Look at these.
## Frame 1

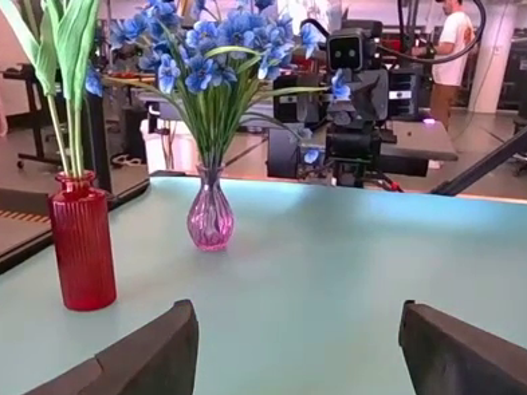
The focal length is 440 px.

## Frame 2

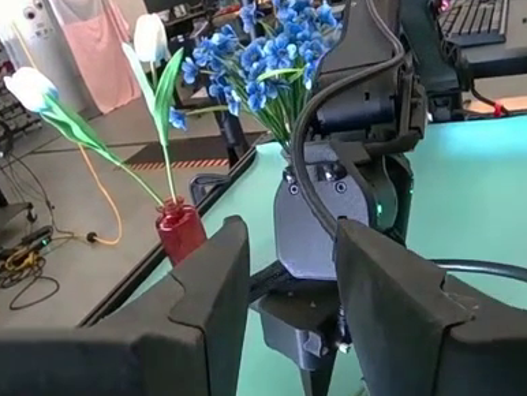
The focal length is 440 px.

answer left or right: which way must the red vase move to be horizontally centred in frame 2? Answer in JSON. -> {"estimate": "right"}
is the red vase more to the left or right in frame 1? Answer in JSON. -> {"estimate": "left"}
